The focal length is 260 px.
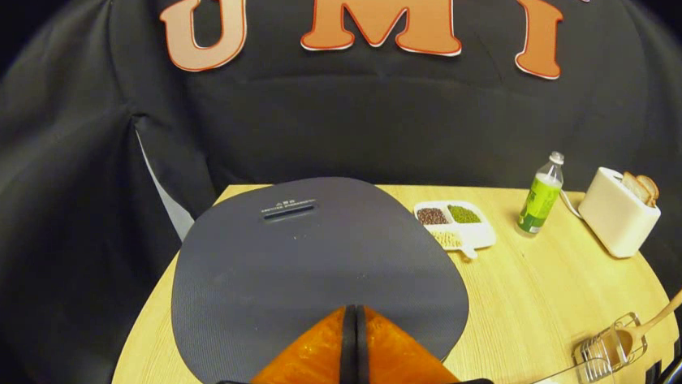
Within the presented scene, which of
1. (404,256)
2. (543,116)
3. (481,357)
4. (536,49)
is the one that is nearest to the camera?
(404,256)

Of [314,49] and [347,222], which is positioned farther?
[314,49]

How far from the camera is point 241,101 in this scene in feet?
2.136

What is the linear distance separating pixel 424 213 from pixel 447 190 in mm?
167

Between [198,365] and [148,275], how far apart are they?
96.0 cm

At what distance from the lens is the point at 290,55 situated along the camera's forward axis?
545mm

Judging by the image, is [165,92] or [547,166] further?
[165,92]

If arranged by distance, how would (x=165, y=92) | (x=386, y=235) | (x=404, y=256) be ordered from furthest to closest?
(x=165, y=92), (x=386, y=235), (x=404, y=256)

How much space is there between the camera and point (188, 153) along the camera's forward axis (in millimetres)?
839

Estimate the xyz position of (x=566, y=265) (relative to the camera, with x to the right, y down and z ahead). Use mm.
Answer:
(467, 161, 363)

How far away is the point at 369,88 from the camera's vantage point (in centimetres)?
57.7

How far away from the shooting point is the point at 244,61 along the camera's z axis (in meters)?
0.565

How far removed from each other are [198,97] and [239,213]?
0.657m

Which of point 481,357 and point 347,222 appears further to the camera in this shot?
point 481,357

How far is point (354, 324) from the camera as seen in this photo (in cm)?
11.5

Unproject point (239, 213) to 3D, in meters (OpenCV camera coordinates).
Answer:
(-0.096, 0.022, 0.232)

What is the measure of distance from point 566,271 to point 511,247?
145mm

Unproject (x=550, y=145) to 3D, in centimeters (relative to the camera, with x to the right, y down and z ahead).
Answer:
(63.0, -17.5, 58.3)

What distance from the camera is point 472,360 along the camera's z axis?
241 mm

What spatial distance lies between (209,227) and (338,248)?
123 mm

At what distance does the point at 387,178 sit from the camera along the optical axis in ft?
2.383

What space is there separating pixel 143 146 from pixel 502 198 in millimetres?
1183

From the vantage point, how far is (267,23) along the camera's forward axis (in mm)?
488
